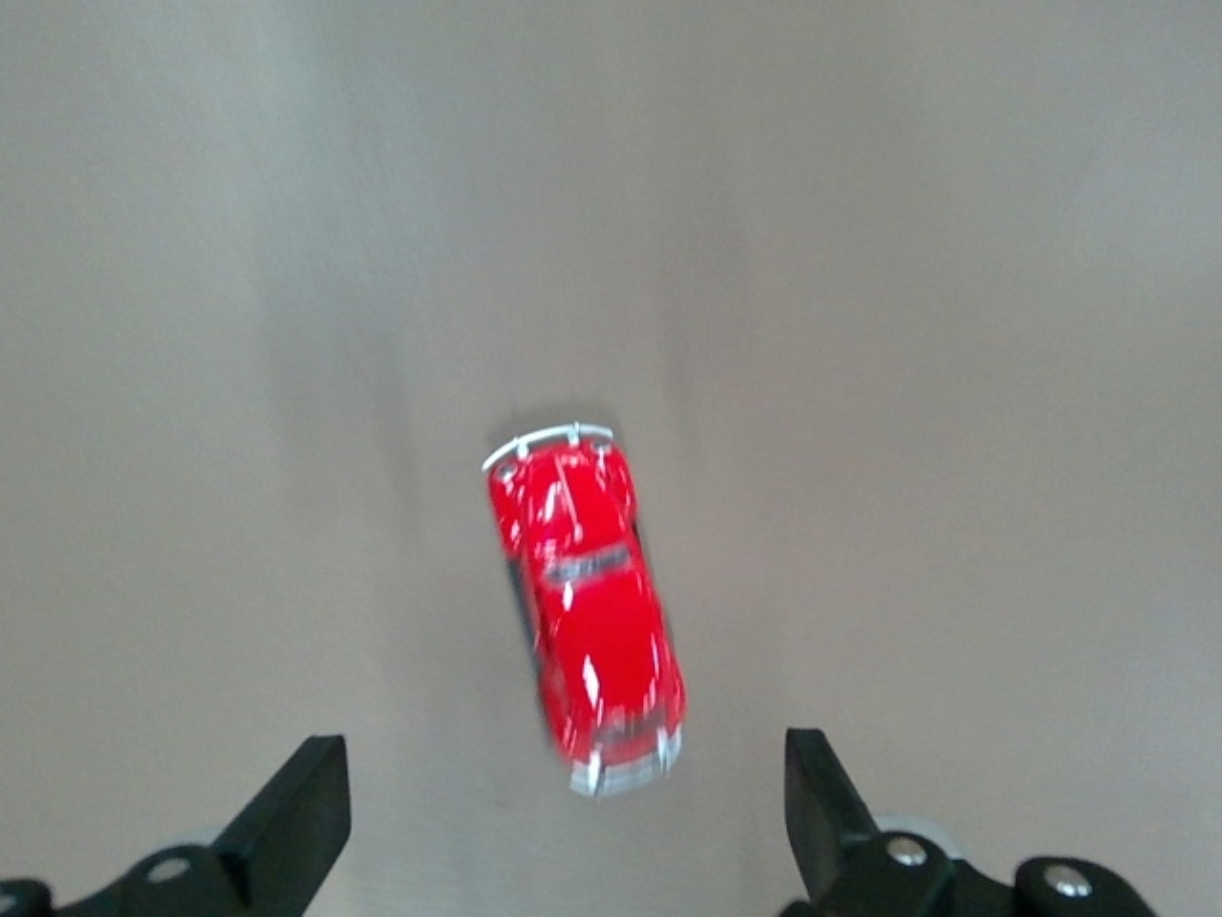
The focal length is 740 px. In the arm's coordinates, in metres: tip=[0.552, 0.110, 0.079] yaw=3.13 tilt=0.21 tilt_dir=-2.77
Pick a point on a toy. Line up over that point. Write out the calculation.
Toy: pixel (583, 608)
Spot straight below the gripper: (540, 660)
Gap right in the image: about 0.012 m
Gap up in the image: about 0.018 m
Image right, in the arm's axes = (cos(yaw), sin(yaw)) = (cos(3.13), sin(3.13)) = (-1.000, 0.012)
Image up, in the arm's axes = (-sin(yaw), cos(yaw)) = (-0.012, -1.000)
Move = gap right * image right + gap up * image up = 0.012 * (-1.000, 0.012) + 0.018 * (-0.012, -1.000) = (-0.012, -0.018) m
Goal = tip + move = (0.552, 0.110) + (-0.012, -0.018) = (0.540, 0.092) m
Distance to move = sqrt((-0.012)^2 + (-0.018)^2) = 0.022 m
Lined up to begin with (within 0.02 m)? 0.022 >= 0.02, so no
